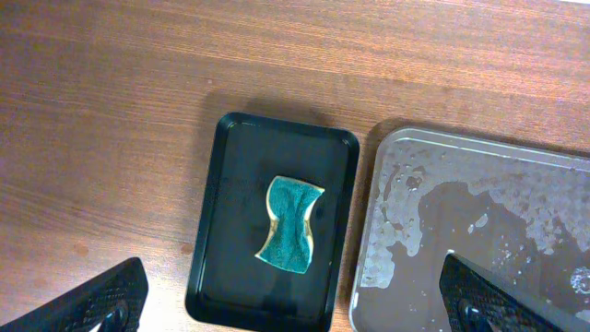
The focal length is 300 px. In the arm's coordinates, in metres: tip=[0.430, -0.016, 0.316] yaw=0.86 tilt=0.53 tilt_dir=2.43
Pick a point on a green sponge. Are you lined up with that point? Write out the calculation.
Green sponge: pixel (292, 224)
Where the gripper would land: (295, 209)
Gap right in the image ≈ -0.003 m
Gap up in the image ≈ -0.020 m
Image right, in the arm's axes = (cos(yaw), sin(yaw)) = (cos(0.86), sin(0.86)) = (0.652, 0.758)
Image up, in the arm's axes = (-sin(yaw), cos(yaw)) = (-0.758, 0.652)
Move = gap right × image right + gap up × image up = -0.003 × (0.652, 0.758) + (-0.020) × (-0.758, 0.652) = (0.013, -0.015) m
New position = tip + move = (0.430, -0.016) + (0.013, -0.015) = (0.443, -0.031) m
Distance to move = √(0.013² + (-0.015)²) = 0.01985 m
Lined up (within 0.02 m)? 0.01985 < 0.02, so yes
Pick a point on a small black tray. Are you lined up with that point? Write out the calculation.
Small black tray: pixel (231, 185)
Where the gripper would land: (295, 209)
Gap right in the image ≈ -0.090 m
Gap up in the image ≈ 0.031 m
Image right, in the arm's axes = (cos(yaw), sin(yaw)) = (cos(0.86), sin(0.86)) = (0.652, 0.758)
Image up, in the arm's axes = (-sin(yaw), cos(yaw)) = (-0.758, 0.652)
Move = gap right × image right + gap up × image up = -0.090 × (0.652, 0.758) + 0.031 × (-0.758, 0.652) = (-0.082, -0.048) m
New position = tip + move = (0.430, -0.016) + (-0.082, -0.048) = (0.348, -0.064) m
Distance to move = √((-0.082)² + (-0.048)²) = 0.095 m
Lined up (within 0.02 m)? 0.095 ≥ 0.02, so no
